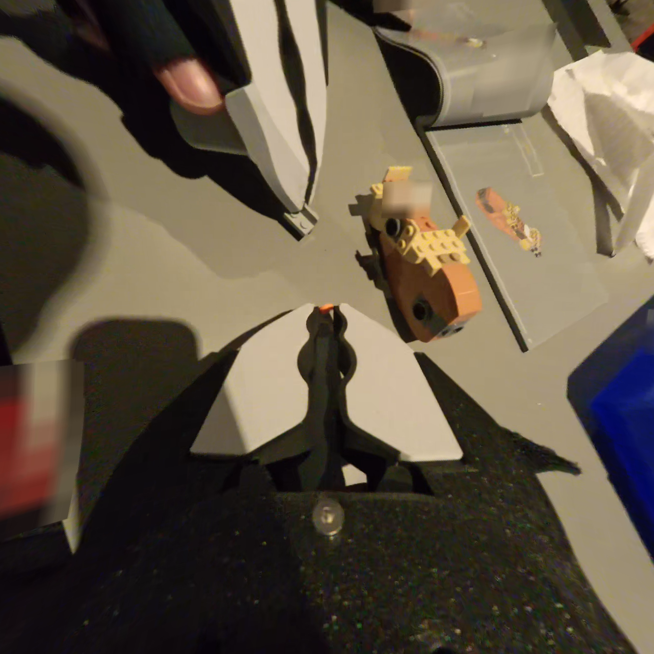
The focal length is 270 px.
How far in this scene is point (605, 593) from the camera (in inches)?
7.11

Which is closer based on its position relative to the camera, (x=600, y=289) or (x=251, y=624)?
(x=251, y=624)

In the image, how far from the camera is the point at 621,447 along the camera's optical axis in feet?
0.665

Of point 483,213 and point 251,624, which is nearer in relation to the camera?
point 251,624

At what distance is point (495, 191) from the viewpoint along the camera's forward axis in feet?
0.744

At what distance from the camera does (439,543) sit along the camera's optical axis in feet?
0.153

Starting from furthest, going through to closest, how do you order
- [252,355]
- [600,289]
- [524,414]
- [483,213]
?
[600,289]
[483,213]
[524,414]
[252,355]

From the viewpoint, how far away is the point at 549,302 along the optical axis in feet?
0.722

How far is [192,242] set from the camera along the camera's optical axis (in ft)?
0.465

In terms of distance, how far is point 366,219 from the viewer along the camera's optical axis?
18.2 cm

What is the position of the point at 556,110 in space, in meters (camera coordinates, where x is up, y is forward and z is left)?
(0.221, 0.280, -0.234)

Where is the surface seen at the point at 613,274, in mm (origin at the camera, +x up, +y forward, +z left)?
(50, 265, -276)

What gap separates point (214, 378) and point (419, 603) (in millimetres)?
69

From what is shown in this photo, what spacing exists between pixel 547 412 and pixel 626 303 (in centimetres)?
16.5

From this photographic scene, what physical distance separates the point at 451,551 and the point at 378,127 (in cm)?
24.4

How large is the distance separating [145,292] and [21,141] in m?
0.088

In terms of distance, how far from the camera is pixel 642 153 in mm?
259

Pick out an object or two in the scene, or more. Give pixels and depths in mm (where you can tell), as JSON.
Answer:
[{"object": "crumpled clear bag", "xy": [608, 134]}, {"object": "blue bin", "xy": [623, 407], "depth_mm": 189}, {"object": "tiny orange round stud", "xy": [325, 308]}]
